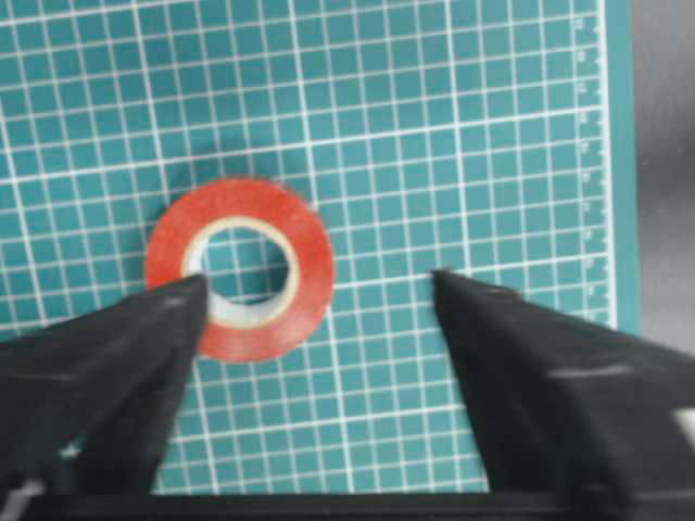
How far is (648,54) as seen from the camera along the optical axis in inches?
8.94

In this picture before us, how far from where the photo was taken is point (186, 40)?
0.225 metres

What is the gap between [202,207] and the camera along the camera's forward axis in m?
0.216

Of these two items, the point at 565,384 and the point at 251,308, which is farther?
the point at 251,308

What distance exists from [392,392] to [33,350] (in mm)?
163

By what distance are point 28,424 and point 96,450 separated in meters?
0.042

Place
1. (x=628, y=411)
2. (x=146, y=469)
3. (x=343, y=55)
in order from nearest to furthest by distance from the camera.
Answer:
(x=628, y=411), (x=146, y=469), (x=343, y=55)

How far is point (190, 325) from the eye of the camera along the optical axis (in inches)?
5.91

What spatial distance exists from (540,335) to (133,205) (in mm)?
164

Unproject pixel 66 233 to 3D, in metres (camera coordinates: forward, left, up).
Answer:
(0.238, 0.092, 0.008)

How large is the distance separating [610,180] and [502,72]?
0.172 feet

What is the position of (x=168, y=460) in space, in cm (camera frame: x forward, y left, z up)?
(25.6, 6.1, -7.6)

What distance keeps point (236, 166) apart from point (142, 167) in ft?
0.104

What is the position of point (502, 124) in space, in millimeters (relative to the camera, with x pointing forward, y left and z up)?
(230, -56, 44)

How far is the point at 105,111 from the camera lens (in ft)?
0.754

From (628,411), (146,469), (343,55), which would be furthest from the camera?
(343,55)

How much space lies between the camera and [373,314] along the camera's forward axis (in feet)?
0.799

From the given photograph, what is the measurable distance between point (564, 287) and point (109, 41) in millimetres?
175

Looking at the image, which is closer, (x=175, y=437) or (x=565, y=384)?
(x=565, y=384)

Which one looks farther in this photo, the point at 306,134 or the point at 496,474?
the point at 306,134

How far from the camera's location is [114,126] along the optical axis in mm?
231

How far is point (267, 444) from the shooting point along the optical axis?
0.254 metres

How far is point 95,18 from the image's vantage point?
22.4cm
